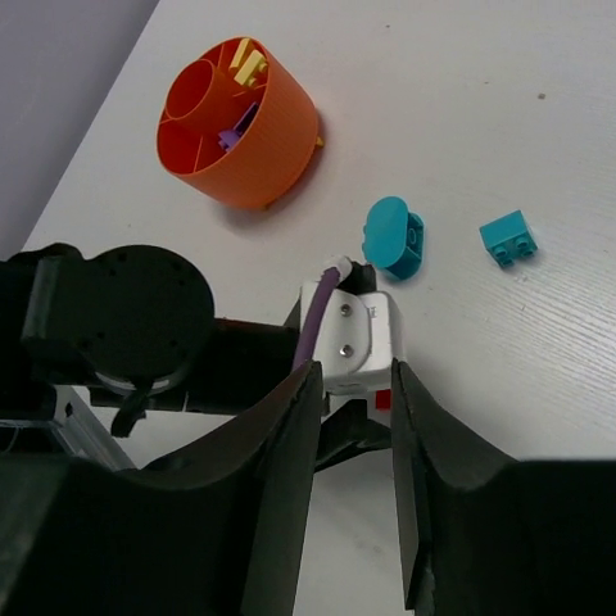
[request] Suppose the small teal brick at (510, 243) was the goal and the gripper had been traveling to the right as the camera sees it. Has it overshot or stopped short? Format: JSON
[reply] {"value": "stopped short"}
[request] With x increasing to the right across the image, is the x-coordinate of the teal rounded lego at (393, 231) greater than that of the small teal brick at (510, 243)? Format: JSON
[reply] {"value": "no"}
